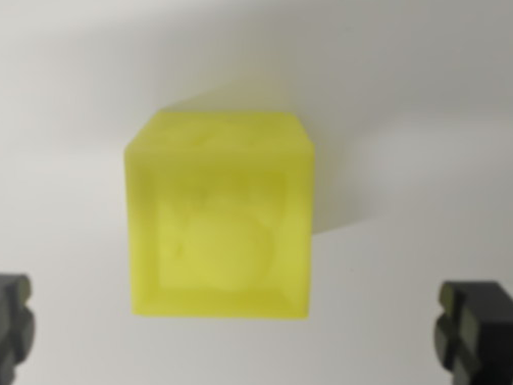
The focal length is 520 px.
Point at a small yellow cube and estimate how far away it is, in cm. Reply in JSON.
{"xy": [221, 181], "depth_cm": 15.2}
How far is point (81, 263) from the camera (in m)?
0.211
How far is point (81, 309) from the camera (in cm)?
21.7
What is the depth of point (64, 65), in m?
0.189
